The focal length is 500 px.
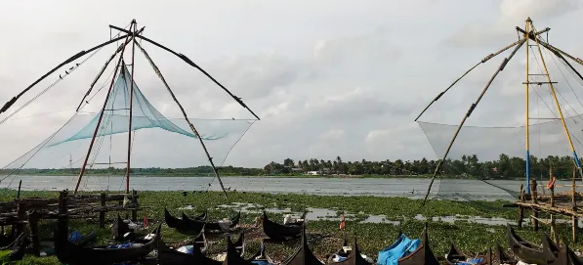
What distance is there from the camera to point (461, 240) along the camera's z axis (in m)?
17.7

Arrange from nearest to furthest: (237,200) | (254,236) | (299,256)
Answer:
(299,256) < (254,236) < (237,200)

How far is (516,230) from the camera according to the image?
21.1 metres

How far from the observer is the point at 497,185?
17912 millimetres

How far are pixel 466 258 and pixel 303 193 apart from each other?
131ft

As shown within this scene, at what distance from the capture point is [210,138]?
15.5 metres

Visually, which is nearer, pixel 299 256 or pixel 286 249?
pixel 299 256

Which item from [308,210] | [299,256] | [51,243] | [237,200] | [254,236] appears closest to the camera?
[299,256]

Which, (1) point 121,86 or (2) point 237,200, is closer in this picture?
(1) point 121,86

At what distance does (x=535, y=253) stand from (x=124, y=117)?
41.0 feet

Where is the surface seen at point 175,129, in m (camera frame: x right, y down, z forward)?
(-3.71, -0.09, 15.99)

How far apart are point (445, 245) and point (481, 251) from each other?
3.92 feet

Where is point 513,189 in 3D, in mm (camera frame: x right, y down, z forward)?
(8904, 2274, 20060)

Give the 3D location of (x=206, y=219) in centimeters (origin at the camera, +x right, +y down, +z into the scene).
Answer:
(-351, 359, 2075)

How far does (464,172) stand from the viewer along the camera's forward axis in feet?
58.0

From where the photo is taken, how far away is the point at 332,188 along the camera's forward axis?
67439 millimetres

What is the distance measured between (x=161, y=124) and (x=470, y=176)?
10.8 metres

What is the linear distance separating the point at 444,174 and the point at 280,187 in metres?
54.3

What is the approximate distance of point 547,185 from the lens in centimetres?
1869

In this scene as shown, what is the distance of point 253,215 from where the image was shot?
2701 cm

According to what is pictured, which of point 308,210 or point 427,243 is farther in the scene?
point 308,210

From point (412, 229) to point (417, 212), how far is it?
306 inches

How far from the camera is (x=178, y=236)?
1900 cm
